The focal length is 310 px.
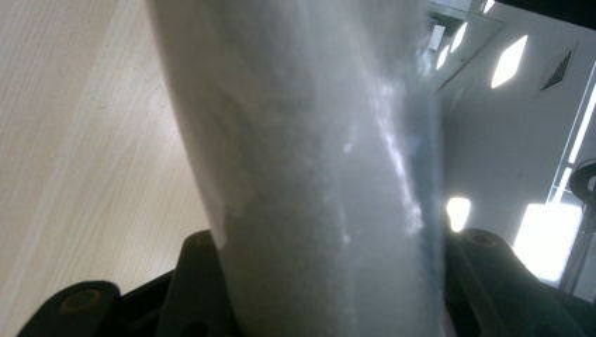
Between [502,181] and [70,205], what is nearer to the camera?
[70,205]

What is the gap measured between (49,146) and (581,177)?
1552 mm

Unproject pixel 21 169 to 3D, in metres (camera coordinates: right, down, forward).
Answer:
(-0.157, 0.000, 0.173)

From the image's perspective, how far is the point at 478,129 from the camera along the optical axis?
1.972 m

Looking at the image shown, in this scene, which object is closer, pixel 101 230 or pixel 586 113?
pixel 101 230

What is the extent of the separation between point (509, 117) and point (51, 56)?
2.110 m

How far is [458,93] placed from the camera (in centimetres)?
224.7

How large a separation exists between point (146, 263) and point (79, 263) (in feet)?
0.365

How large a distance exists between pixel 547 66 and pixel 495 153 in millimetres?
512

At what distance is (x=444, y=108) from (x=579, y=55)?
955 millimetres

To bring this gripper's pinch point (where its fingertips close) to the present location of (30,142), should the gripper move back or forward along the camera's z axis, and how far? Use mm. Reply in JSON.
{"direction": "forward", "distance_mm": 60}

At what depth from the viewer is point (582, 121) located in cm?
139.0

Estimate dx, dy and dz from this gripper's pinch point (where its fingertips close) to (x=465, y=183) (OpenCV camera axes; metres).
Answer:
(1.090, 0.090, 1.869)

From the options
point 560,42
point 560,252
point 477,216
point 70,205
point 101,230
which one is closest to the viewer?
point 70,205

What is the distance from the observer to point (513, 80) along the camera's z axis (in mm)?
1777

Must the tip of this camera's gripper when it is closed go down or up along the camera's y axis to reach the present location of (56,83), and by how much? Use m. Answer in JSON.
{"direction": "up", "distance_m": 0.056}

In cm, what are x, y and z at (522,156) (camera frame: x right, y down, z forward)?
(120.3, -6.4, 162.2)

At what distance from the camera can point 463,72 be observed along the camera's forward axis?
2230 millimetres

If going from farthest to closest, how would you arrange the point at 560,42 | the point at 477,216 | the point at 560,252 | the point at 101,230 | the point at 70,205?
the point at 477,216
the point at 560,42
the point at 560,252
the point at 101,230
the point at 70,205

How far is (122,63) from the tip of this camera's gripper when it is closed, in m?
0.188

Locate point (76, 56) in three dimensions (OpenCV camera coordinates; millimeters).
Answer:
(-132, -67, 181)

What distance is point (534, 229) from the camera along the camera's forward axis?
147.9cm

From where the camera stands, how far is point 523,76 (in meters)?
1.718

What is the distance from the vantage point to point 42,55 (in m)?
0.162

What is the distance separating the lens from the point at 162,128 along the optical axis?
290 mm

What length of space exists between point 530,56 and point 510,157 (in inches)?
23.01

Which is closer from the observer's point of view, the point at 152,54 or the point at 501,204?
the point at 152,54
